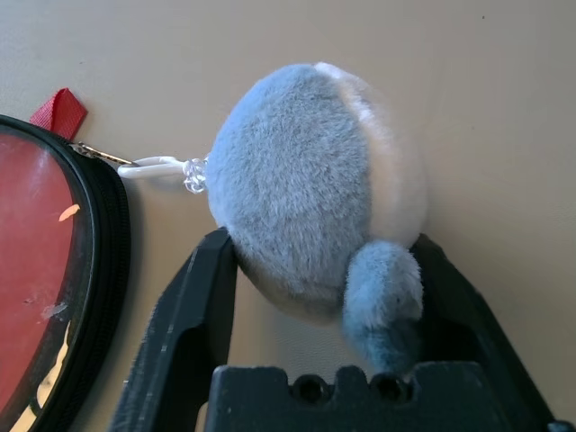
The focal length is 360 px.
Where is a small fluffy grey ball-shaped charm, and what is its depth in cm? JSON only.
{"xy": [315, 225], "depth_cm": 8.3}
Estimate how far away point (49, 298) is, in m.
0.14
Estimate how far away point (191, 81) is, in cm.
20.6
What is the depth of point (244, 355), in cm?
14.3
